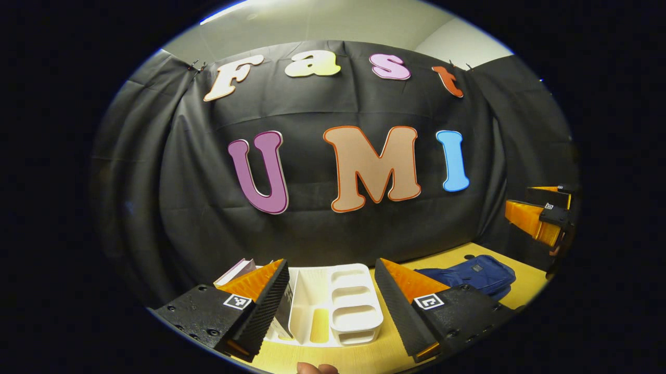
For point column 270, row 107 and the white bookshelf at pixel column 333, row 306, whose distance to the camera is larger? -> Point column 270, row 107
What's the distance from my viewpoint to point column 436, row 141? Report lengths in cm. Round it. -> 56 centimetres
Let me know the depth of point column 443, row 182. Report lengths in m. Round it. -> 0.57 metres
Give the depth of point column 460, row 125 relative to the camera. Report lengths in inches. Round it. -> 22 inches
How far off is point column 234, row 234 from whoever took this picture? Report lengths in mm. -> 557 millimetres
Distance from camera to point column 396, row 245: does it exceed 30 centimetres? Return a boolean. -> True
